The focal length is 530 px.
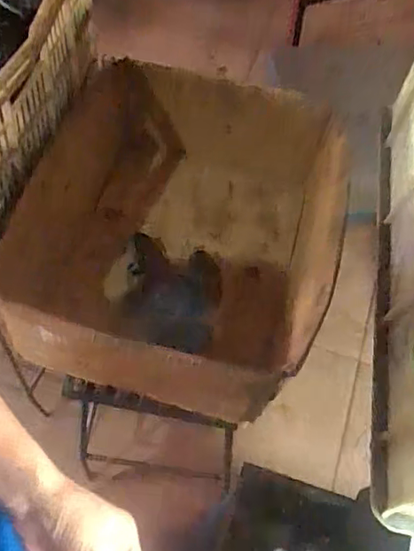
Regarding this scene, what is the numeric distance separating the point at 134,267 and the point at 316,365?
861 mm

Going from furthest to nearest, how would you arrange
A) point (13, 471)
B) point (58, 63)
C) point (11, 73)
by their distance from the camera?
point (58, 63) > point (11, 73) > point (13, 471)

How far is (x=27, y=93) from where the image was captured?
0.66 metres

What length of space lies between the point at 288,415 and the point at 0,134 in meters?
1.08

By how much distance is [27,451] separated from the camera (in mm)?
384

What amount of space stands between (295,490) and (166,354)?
0.937ft

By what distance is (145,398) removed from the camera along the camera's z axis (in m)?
0.71

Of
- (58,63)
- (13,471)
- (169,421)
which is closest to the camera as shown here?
(13,471)

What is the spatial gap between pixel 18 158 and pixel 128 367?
31.3 centimetres

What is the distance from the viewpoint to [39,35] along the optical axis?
25.29 inches

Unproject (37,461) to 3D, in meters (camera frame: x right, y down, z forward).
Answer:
(-0.125, 0.138, 0.381)

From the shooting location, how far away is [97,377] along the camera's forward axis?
0.69 m

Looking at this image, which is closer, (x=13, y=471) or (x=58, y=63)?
(x=13, y=471)

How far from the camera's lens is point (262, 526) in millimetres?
586

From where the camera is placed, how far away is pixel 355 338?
1.55 meters

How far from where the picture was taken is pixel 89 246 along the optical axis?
0.87m

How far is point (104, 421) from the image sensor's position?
1.38m

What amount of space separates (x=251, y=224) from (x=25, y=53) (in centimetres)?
48.7

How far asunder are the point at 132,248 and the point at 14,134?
9.75 inches

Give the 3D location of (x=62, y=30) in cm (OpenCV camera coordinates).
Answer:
(-19.6, -32.8, 72.1)

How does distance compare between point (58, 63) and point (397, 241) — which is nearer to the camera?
point (397, 241)

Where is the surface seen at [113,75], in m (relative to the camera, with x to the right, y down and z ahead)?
(-0.150, -0.315, 0.853)
